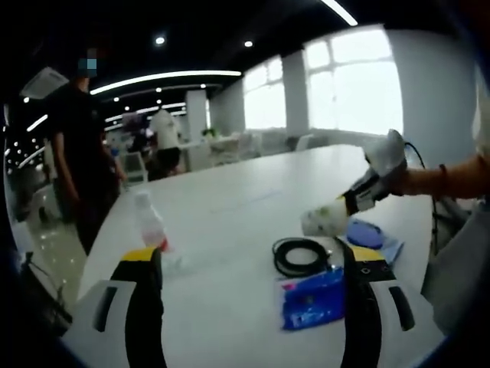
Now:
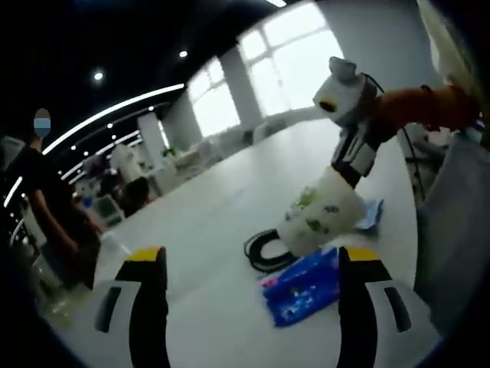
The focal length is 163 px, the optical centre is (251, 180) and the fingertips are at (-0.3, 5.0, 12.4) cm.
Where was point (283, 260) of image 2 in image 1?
[306, 269]
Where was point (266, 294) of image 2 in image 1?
[281, 296]
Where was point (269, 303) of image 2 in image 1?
[282, 306]
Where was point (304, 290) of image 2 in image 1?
[318, 301]
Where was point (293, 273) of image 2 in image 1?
[313, 283]
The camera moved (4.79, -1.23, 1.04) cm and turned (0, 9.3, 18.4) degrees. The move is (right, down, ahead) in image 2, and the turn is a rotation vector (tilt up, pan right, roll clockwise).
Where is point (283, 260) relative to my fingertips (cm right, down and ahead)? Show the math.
Match in image 1: (306, 269)
Lens distortion: too large to triangulate
Depth by eye: about 25.8 cm
Right of the camera: about 5.6 cm
Down from the camera: about 14.1 cm
Offset = (right, down, depth) - fingertips = (5.6, 14.1, 25.8) - (-0.3, 5.0, 12.4) = (5.9, 9.1, 13.4) cm
Is that point where the fingertips would close? no
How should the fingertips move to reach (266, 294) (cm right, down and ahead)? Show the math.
Match in image 1: (281, 296)
Lens distortion: too large to triangulate
Depth by eye: about 18.5 cm
Right of the camera: about 2.0 cm
Down from the camera: about 15.8 cm
Offset = (right, down, depth) - fingertips = (2.0, 15.8, 18.5) - (-0.3, 5.0, 12.4) = (2.3, 10.8, 6.1) cm
Is that point where the fingertips would close? no
